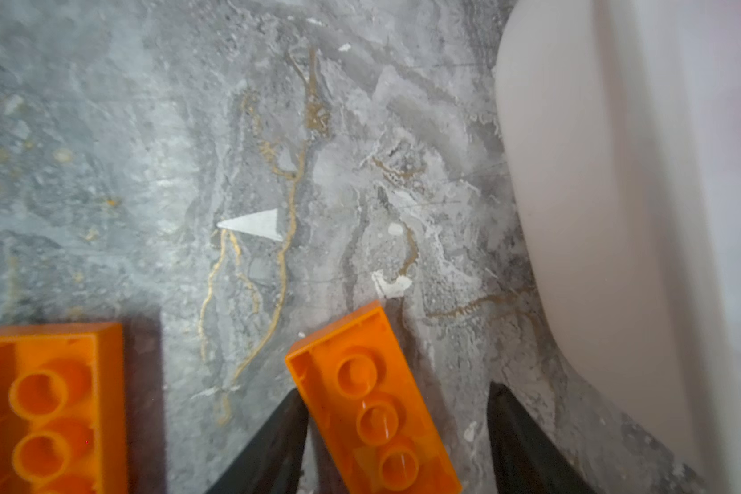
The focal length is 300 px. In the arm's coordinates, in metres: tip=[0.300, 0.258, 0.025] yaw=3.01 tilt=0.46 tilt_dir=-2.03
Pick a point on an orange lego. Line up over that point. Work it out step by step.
Orange lego: at (349, 371)
Spot straight below the gripper: (389, 403)
Offset right in the image ≈ -0.013 m
Offset up in the image ≈ 0.011 m
Image right, in the arm's axes = (cos(yaw), sin(yaw)) = (cos(3.01), sin(3.01)) = (-0.991, 0.131)
Image up, in the arm's axes = (-sin(yaw), cos(yaw)) = (-0.131, -0.991)
Move = offset right * image right + offset up * image up = -0.013 * (-0.991, 0.131) + 0.011 * (-0.131, -0.991) = (0.011, -0.013) m
New position = tip + move = (0.300, 0.258) + (0.011, -0.013) = (0.311, 0.245) m
Distance to move = sqrt(0.011^2 + (-0.013)^2) = 0.017 m
Already lined up (within 0.02 m)? 0.017 < 0.02, so yes
